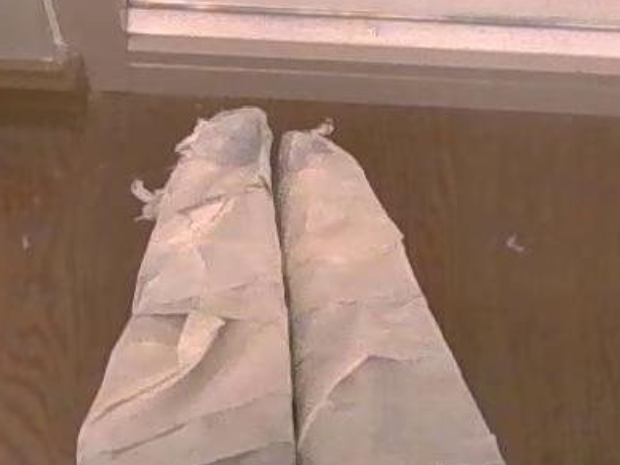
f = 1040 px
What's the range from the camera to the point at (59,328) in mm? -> 741
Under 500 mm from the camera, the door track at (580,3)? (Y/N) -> N.
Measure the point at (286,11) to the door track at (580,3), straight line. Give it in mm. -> 218
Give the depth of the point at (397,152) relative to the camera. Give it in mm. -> 819
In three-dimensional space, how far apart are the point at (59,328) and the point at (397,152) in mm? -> 291
